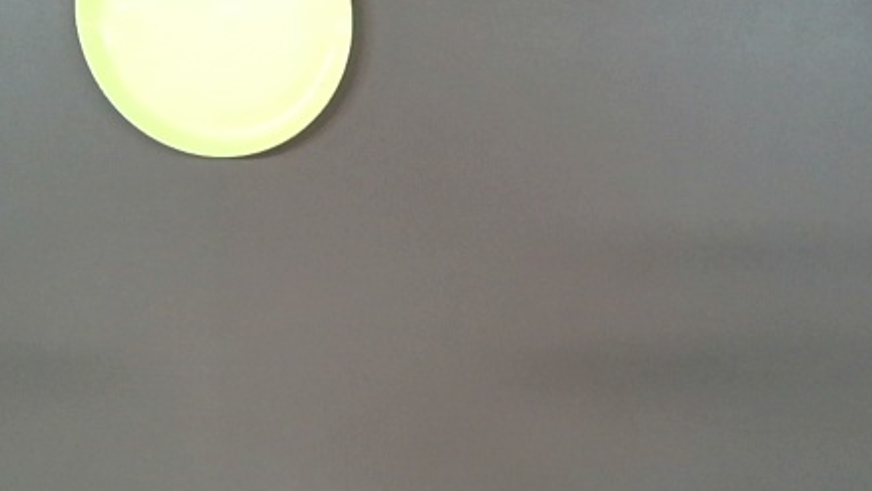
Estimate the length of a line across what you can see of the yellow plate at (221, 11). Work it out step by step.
True size ≈ 18.4 cm
Edge pixels: (76, 11), (350, 11)
Size in the image = 350 - 76 = 274 px
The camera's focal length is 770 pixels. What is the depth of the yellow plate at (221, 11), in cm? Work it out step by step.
Distance = focal length * true size / size in the image = 770 * 18.4 / 274 = 51.7 cm
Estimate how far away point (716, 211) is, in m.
0.582
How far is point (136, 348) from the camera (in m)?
0.599
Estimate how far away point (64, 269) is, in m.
0.578
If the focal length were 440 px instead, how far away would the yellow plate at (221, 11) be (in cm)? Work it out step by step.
Distance = focal length * true size / size in the image = 440 * 18.4 / 274 = 29.5 cm
